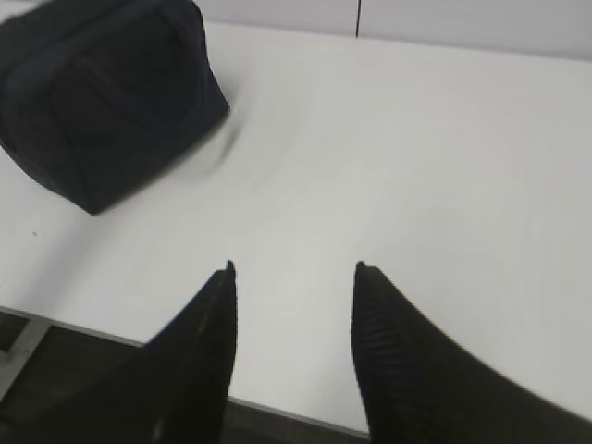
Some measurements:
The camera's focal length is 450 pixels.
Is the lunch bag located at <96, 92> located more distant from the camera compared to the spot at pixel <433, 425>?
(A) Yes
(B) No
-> (A)
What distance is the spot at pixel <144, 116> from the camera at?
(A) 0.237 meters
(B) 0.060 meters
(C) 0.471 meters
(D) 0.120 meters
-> (C)
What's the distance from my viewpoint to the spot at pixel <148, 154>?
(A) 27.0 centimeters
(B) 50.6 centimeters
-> (B)
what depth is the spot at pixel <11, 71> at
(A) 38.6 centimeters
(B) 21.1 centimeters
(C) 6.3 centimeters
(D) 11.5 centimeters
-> (A)
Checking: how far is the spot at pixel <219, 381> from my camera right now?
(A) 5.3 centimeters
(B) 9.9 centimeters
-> (B)
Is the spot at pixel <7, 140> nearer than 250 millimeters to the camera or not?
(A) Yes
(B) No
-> (B)
